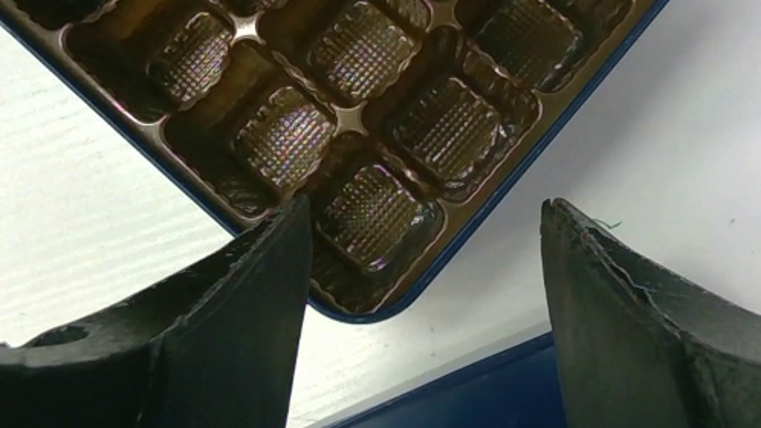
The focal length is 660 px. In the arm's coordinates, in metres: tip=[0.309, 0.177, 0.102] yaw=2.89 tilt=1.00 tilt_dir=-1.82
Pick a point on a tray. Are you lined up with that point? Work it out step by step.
Tray: at (332, 19)
Where the gripper would land if lowered vertically: (427, 211)
Offset right in the picture: about -0.036 m
Offset up in the picture: about 0.071 m
Picture right, in the arm's axes = (cos(yaw), sin(yaw)) = (cos(2.89), sin(2.89)) = (-0.969, 0.249)
Picture up, in the arm's axes = (-sin(yaw), cos(yaw)) = (-0.249, -0.969)
Move = offset right * picture right + offset up * picture up = -0.036 * (-0.969, 0.249) + 0.071 * (-0.249, -0.969) = (0.017, -0.078) m
Goal = tip + move = (0.309, 0.177) + (0.017, -0.078) = (0.326, 0.099) m
Length of the move = sqrt(0.017^2 + (-0.078)^2) = 0.080 m
Lined up (within 0.02 m)? 0.080 >= 0.02, so no
